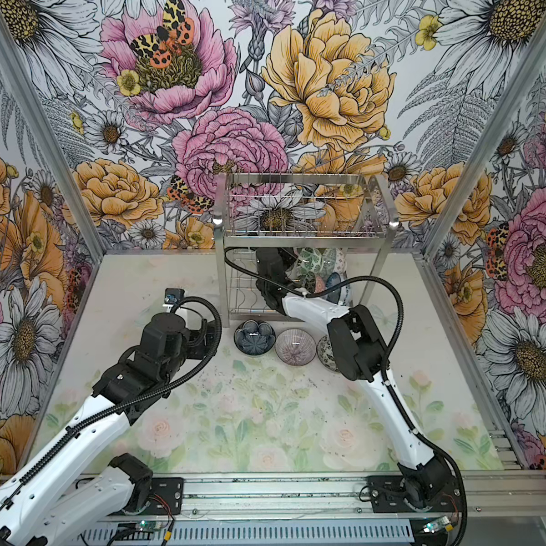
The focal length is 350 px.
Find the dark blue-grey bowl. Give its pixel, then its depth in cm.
(253, 337), 99.4 cm
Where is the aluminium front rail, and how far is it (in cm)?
(279, 495), 76.7 cm
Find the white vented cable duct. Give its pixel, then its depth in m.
(376, 532), 0.719 m
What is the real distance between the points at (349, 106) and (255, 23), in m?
0.30
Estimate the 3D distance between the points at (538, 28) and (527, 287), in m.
0.58
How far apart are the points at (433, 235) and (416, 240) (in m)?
0.07
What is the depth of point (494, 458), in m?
0.81
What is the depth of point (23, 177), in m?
0.85
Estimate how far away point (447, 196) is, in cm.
111.3
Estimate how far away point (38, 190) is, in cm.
90.9
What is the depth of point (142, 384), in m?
0.53
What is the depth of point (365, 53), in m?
0.81
